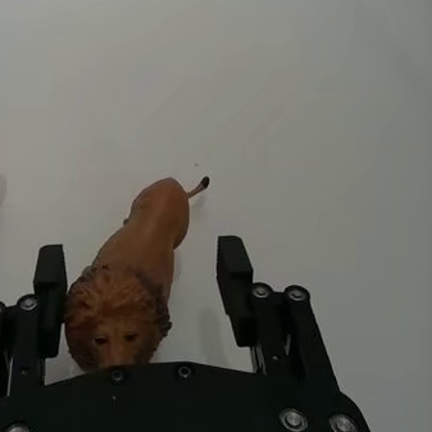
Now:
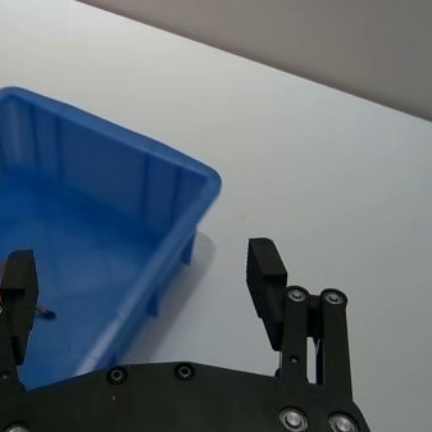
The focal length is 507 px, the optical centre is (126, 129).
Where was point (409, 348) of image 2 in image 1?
[139, 91]
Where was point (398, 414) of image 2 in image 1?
[111, 147]
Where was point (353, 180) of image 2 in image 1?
out of view
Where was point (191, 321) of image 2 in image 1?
out of view
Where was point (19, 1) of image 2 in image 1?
out of view
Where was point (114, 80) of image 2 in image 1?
out of view
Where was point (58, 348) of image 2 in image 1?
out of view
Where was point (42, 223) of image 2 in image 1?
out of view
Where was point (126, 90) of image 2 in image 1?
out of view
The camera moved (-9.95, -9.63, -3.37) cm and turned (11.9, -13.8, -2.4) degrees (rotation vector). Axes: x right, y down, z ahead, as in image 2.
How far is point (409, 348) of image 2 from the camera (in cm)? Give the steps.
Same point in image 1: (139, 91)
Lens distortion: small
With the camera's turn undone = (139, 91) rotated by (-11.9, 13.8, 2.4) degrees = (265, 201)
Shift in y = 201 - 348 = -147 px
Pixels from centre = 201 - 129 = 72 px
Depth = (focal length * move down - pixels from centre * move ahead) / shift = (507 * (-9.63) - 72 * (-3.37)) / (-147) = (-4882.41 - (-242.64)) / (-147) = -4639.77 / (-147) = 31.6 cm
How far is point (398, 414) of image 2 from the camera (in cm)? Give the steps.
Same point in image 1: (111, 147)
Lens distortion: small
With the camera's turn undone = (111, 147) rotated by (-11.9, 13.8, 2.4) degrees = (233, 259)
Shift in x = 233 - 398 = -165 px
Pixels from centre = 233 - 126 = 107 px
Depth = (focal length * move right - pixels from centre * move ahead) / shift = (507 * (-9.95) - 107 * (-3.37)) / (-165) = (-5044.65 - (-360.59)) / (-165) = -4684.06 / (-165) = 28.4 cm
